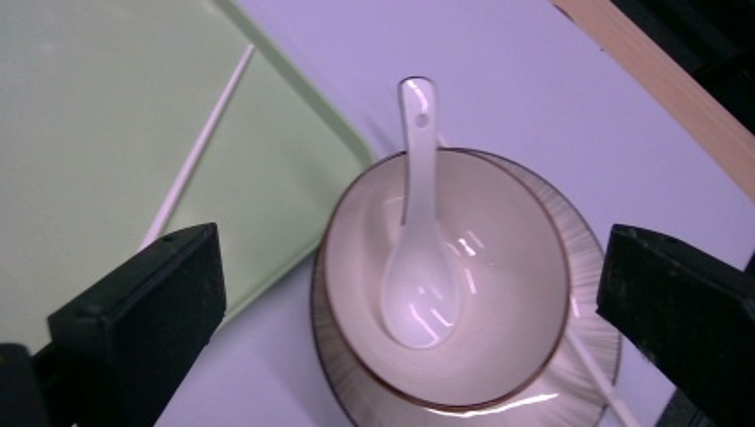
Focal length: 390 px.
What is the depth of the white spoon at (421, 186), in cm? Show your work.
Physical size: about 13.5 cm
Endpoints: (421, 79), (421, 347)
Size in the image = 347 - 79 = 268 px
Depth = focal length * physical size / size in the image = 390 * 13.5 / 268 = 19.6 cm
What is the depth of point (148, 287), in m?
0.063
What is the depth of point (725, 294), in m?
0.062
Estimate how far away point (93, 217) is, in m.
0.211
